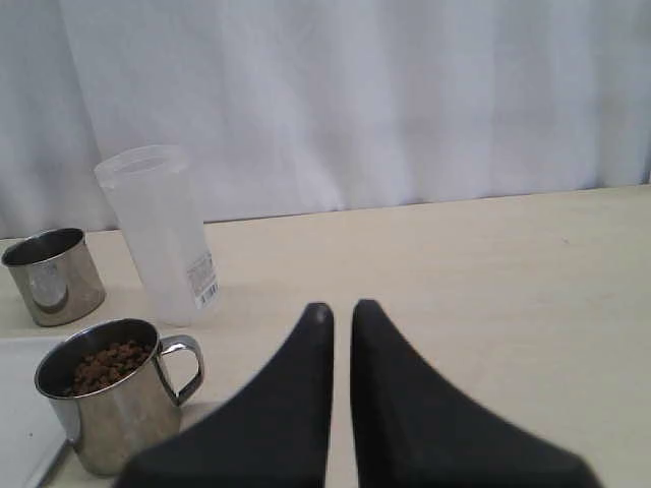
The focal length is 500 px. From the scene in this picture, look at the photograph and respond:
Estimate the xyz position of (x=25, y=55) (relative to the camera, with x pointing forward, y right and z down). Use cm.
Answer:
(65.2, -38.4, -22.0)

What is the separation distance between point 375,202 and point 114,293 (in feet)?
1.222

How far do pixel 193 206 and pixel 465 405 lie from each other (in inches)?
18.01

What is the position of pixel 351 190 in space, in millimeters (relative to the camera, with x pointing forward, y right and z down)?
(731, 40, -52)

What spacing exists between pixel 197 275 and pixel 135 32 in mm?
331

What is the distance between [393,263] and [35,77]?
0.526 metres

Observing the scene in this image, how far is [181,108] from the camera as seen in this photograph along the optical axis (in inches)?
26.75

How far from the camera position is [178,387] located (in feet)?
1.464

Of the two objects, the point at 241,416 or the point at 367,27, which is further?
the point at 367,27

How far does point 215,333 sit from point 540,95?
1.644ft

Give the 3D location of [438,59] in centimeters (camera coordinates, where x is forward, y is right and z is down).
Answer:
(63.6, 14.5, -21.0)

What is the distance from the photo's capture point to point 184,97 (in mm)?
672

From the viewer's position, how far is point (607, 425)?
37.0 centimetres

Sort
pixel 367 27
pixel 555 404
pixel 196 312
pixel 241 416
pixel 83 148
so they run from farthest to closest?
pixel 83 148 > pixel 367 27 > pixel 196 312 > pixel 555 404 > pixel 241 416

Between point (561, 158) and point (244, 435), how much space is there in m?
0.728

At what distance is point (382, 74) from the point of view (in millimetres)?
648

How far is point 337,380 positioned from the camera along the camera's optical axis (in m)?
0.436

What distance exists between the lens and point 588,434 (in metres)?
0.365

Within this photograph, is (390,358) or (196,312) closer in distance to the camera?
(390,358)

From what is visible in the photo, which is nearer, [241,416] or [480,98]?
[241,416]

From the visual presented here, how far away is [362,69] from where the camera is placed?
25.40 inches

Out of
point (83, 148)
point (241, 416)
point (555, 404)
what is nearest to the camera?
point (241, 416)

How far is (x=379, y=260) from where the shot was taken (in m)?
0.609
